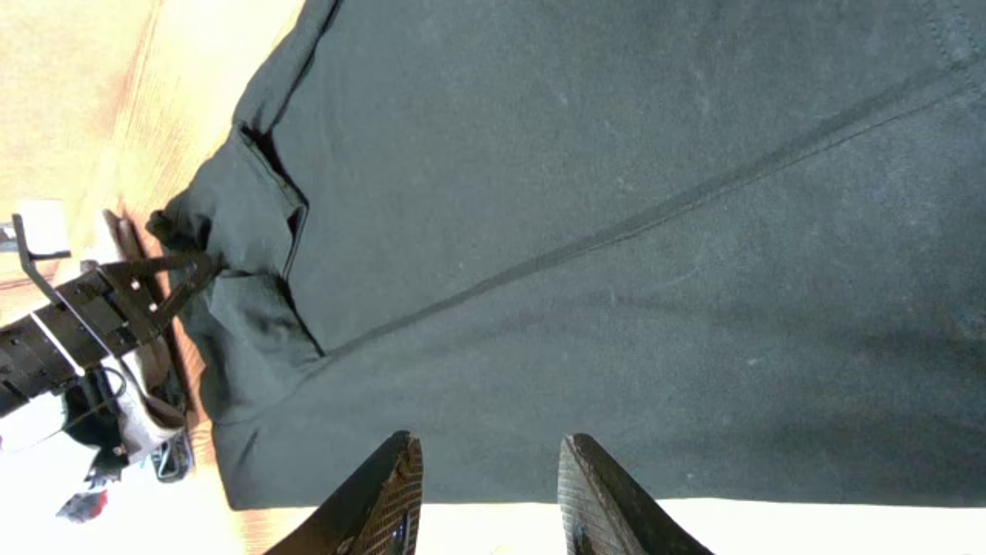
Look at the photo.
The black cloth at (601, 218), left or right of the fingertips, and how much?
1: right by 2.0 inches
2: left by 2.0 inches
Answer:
1
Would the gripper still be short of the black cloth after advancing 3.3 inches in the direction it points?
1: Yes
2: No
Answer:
1
